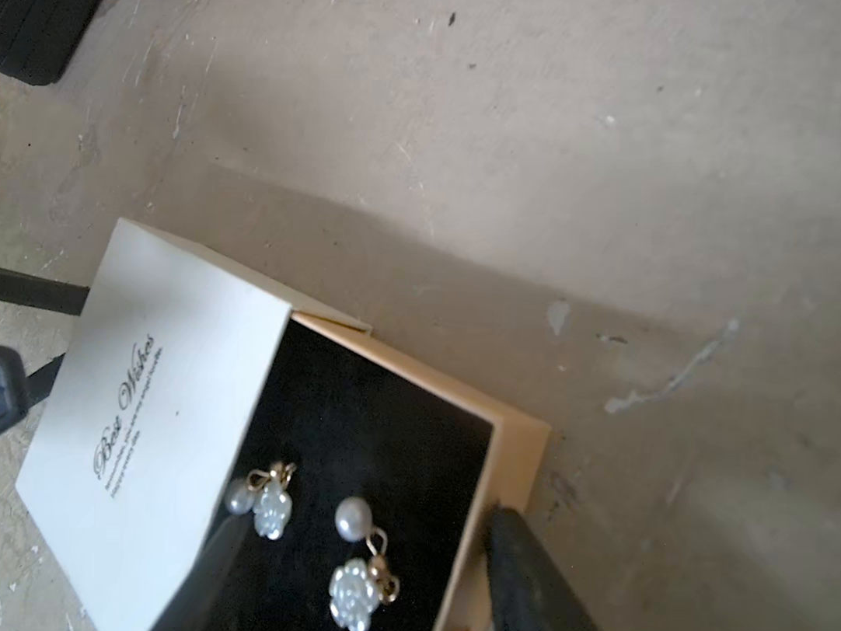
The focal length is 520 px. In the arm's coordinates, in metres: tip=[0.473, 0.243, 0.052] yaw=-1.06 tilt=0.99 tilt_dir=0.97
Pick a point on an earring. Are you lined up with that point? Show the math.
Earring: pixel (364, 586)
Where the gripper would land if it went straight down: (393, 540)
Gap right in the image ≈ -0.006 m
Gap up in the image ≈ -0.008 m
Image right, in the arm's axes = (cos(yaw), sin(yaw)) = (cos(-1.06), sin(-1.06)) = (0.489, -0.872)
Image up, in the arm's axes = (-sin(yaw), cos(yaw)) = (0.872, 0.489)
Move = gap right × image right + gap up × image up = -0.006 × (0.489, -0.872) + (-0.008) × (0.872, 0.489) = (-0.010, 0.001) m
New position = tip + move = (0.473, 0.243) + (-0.010, 0.001) = (0.463, 0.244) m
Length of the move = √((-0.010)² + 0.001²) = 0.010 m
Lined up (within 0.02 m)? 0.010 < 0.02, so yes
